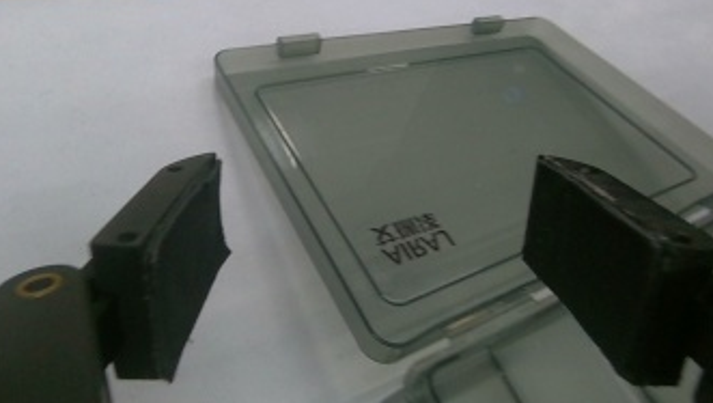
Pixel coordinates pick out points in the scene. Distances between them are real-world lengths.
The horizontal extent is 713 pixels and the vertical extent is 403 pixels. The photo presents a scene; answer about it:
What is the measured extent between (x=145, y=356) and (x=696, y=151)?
11.53 inches

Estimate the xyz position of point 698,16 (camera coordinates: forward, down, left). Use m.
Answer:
(0.366, -0.143, -0.262)

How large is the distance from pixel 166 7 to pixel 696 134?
0.291 metres

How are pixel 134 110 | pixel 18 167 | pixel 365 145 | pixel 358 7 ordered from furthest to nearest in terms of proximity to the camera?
1. pixel 358 7
2. pixel 365 145
3. pixel 134 110
4. pixel 18 167

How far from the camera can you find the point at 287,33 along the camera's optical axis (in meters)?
0.219

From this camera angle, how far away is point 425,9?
26.5cm

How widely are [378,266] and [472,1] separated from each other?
20.0cm

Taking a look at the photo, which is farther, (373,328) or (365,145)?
(365,145)

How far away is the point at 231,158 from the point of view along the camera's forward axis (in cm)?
17.2

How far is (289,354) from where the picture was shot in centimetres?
14.2

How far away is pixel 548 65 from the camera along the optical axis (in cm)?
26.7

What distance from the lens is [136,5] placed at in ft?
0.657

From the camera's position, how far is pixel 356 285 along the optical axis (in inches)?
6.26

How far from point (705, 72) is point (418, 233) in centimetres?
26.9

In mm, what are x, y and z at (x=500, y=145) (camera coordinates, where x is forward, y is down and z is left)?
(219, -26, -66)

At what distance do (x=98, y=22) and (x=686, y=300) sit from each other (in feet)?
0.709

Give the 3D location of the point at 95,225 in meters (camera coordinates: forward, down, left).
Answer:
(0.143, 0.008, 0.083)

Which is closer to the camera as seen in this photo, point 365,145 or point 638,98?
point 365,145

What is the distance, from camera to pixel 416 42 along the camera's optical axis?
0.800 ft

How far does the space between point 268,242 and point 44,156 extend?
81 mm

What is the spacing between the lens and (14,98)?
0.157m

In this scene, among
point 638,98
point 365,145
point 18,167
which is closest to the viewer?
point 18,167

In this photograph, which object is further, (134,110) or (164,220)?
(134,110)
